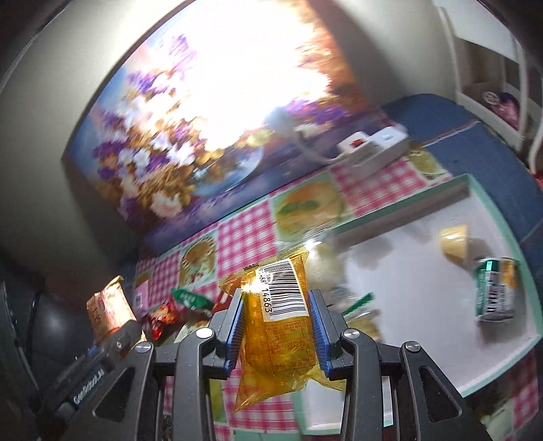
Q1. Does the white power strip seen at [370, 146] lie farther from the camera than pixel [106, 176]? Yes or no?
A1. No.

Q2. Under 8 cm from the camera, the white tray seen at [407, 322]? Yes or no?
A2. No.

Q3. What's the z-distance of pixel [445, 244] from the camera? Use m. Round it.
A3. 0.17 m.

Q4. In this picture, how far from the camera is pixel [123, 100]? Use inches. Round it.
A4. 10 in.

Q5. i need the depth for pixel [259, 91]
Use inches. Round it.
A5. 11 in.

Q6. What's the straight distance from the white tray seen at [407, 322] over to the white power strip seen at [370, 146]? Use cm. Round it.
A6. 24 cm.

